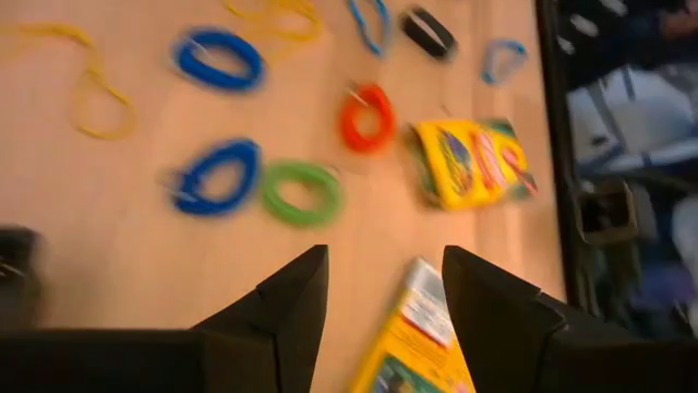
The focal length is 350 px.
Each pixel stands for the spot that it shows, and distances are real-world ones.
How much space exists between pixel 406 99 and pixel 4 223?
0.270m

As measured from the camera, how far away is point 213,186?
218mm

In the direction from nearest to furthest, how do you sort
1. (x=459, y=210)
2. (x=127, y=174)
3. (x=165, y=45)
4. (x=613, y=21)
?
(x=127, y=174) < (x=165, y=45) < (x=459, y=210) < (x=613, y=21)

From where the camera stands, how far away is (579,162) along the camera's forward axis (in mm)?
356

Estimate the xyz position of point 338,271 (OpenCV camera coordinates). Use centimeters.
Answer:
(-0.9, 4.6, 22.8)

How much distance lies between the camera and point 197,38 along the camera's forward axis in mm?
243

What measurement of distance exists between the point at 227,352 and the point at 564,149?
38.9 cm

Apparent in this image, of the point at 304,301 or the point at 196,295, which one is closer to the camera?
the point at 304,301

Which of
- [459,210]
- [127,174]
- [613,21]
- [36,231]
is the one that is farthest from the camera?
[613,21]

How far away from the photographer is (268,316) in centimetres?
6.3

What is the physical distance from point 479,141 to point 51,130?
0.965ft

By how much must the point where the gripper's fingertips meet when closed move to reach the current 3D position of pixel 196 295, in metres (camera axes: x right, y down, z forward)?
(-0.096, 0.034, 0.085)

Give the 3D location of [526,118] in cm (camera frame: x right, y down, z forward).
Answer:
(17.3, -8.1, 34.9)

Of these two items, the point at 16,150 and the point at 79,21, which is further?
the point at 79,21

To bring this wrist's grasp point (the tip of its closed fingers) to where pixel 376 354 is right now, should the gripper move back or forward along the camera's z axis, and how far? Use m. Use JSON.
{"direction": "forward", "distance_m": 0.100}

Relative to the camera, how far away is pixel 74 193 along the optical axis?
7.46 inches

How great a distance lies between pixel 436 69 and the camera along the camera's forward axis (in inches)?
12.79

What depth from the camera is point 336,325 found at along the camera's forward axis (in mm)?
216

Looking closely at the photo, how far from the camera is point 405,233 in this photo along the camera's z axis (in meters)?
0.256

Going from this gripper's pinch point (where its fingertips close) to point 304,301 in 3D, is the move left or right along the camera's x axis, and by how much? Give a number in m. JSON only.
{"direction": "left", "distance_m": 0.020}

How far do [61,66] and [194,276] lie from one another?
150mm

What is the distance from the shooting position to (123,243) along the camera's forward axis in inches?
7.49

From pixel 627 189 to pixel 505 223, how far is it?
0.096m

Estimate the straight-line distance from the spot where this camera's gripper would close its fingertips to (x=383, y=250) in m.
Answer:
0.137

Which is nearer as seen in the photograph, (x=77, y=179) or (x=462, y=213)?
(x=77, y=179)

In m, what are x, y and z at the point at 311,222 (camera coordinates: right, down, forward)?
(-0.026, 0.014, 0.230)

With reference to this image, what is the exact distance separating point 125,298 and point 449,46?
1.043ft
